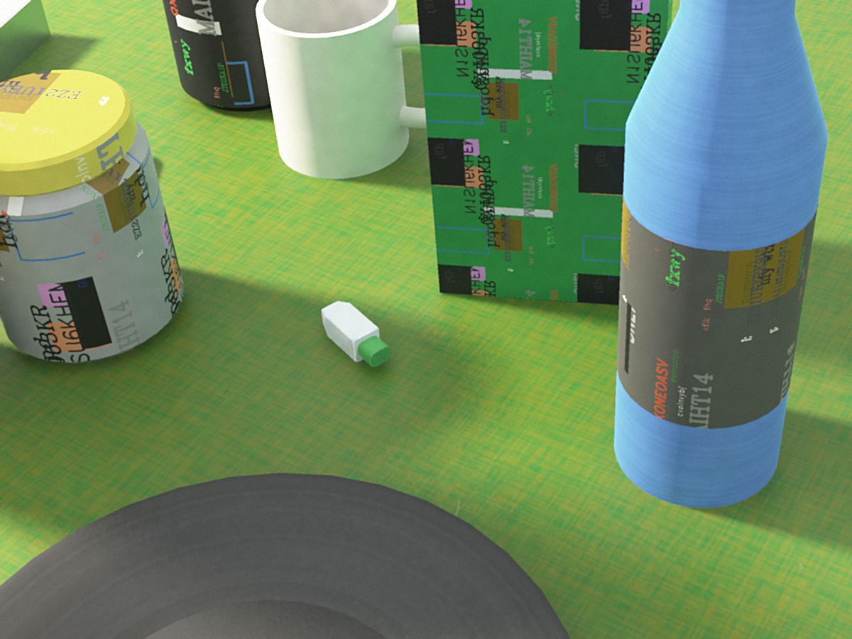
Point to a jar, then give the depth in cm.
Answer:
(80, 221), 49.4 cm

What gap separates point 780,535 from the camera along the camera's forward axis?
17.67 inches

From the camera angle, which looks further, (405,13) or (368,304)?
(405,13)

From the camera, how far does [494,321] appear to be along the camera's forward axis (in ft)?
1.789

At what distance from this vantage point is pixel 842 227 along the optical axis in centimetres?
57.8

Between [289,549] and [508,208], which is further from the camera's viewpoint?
[508,208]

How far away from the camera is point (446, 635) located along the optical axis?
1.364 ft

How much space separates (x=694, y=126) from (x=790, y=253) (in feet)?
0.179

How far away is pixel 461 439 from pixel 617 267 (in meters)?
0.101

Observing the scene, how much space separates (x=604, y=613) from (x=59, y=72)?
0.303 m

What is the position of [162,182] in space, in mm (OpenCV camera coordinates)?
(-130, -68, 643)

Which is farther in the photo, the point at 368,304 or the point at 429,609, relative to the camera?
the point at 368,304

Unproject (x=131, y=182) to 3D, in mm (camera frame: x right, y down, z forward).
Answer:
(-114, -53, 504)

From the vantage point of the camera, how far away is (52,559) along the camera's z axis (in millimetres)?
441

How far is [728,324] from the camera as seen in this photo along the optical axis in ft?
1.328

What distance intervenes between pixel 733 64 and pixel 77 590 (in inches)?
10.59

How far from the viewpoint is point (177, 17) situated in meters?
0.660

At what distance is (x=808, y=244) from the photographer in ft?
1.317
